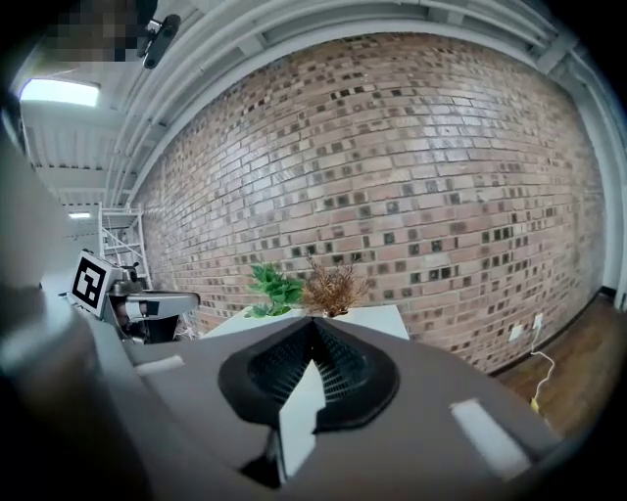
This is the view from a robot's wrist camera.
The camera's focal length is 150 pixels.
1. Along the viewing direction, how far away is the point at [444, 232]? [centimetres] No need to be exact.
48 centimetres, roughly.
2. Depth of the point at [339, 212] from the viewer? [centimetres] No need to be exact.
Estimated at 60 centimetres.
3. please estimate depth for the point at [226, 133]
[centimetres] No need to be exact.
Around 73 centimetres.
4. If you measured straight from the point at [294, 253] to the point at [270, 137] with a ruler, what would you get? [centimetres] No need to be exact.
Approximately 62 centimetres.
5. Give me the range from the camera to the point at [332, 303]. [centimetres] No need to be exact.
I'd estimate 44 centimetres.
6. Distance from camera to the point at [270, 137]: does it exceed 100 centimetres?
No.
